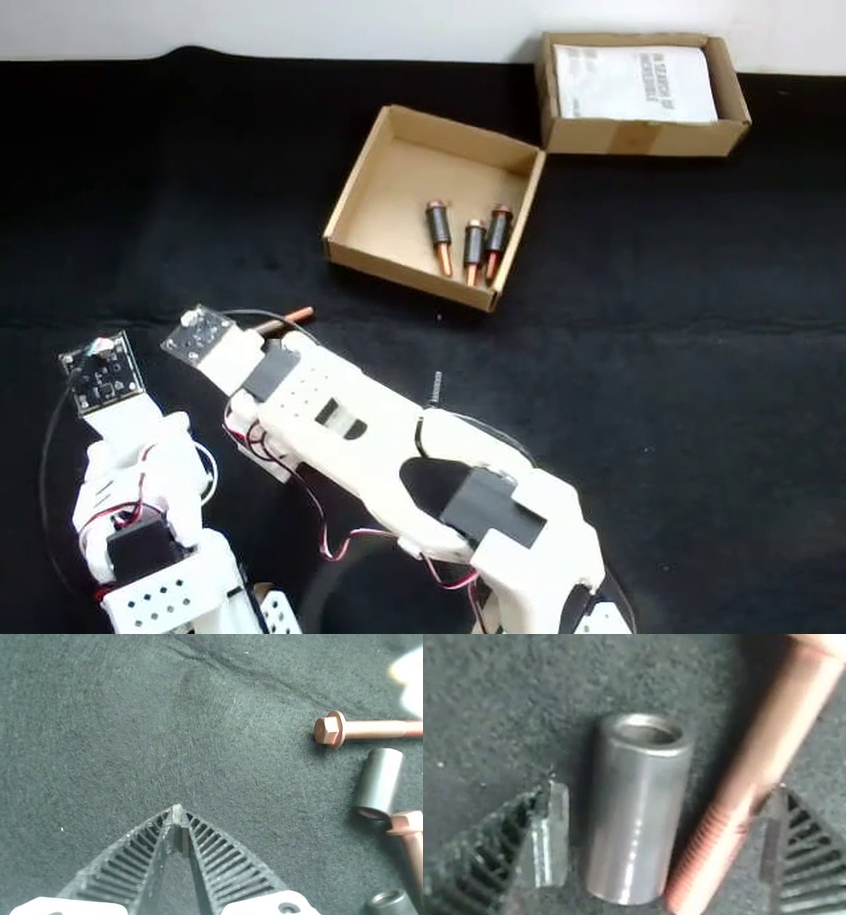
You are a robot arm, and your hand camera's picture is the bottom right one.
Question: How wide is the short grey metal sleeve at pixel (638, 808) from the gripper's point of view? Use a full sentence.
Answer: The width of the short grey metal sleeve at pixel (638, 808) is 1.9 centimeters.

Question: wondering how long the short grey metal sleeve at pixel (638, 808) is
Use a full sentence.
Answer: The span of the short grey metal sleeve at pixel (638, 808) along its longest direction is 4.1 centimeters.

Question: Work out how far the copper-coloured hex-head bolt at pixel (780, 749) is from the camera's viewpoint. Use a full sentence.
Answer: The camera sees the copper-coloured hex-head bolt at pixel (780, 749) at a depth of 12.9 centimeters.

